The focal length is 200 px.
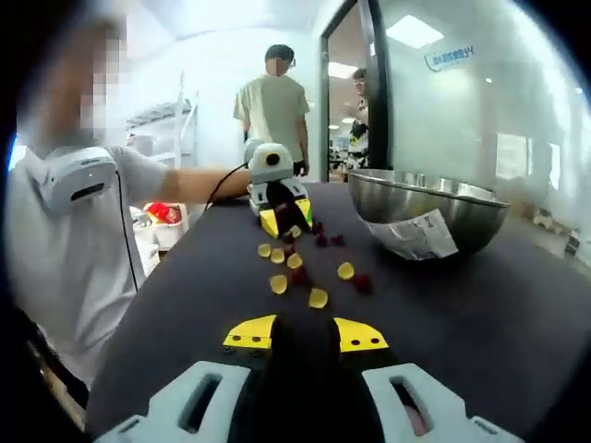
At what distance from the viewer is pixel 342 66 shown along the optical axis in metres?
1.46

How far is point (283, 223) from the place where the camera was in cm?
29.4

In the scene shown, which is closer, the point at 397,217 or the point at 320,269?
the point at 397,217

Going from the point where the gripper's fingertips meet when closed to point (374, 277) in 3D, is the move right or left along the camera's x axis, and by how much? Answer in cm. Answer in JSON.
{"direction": "right", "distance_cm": 5.7}

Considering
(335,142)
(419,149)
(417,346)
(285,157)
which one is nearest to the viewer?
(417,346)

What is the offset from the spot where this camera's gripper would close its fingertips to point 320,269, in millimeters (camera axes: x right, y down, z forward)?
(7, -13, 58)

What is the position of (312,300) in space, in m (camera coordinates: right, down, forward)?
(0.008, 0.058, 0.143)

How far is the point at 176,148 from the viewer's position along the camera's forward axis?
4.459 ft

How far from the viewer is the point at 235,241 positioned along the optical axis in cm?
24.5

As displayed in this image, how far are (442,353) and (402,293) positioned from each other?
0.229ft

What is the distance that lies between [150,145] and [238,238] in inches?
85.46

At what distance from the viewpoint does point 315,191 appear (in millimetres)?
565

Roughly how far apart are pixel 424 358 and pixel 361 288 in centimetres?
8.3

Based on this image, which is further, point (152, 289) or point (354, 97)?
point (354, 97)

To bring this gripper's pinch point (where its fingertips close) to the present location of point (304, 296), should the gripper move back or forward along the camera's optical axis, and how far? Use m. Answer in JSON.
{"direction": "forward", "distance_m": 0.022}

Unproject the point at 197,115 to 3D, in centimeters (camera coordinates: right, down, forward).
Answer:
(-113.5, -119.1, 163.1)

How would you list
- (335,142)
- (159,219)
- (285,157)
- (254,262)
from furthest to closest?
(335,142) > (159,219) > (285,157) > (254,262)

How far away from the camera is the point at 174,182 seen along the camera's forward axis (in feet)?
1.27

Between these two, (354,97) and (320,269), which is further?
(354,97)

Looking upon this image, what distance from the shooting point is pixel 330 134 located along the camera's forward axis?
1.76 m

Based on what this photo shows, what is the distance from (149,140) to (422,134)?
2.34 meters

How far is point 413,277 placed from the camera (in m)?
0.17

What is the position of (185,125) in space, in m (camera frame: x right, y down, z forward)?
(-1.231, -1.062, 1.571)

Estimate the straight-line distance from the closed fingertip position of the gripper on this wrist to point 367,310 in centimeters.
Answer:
3.9

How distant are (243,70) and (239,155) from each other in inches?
37.56

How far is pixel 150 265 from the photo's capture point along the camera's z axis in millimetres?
1317

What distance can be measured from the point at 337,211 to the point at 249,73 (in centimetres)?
197.8
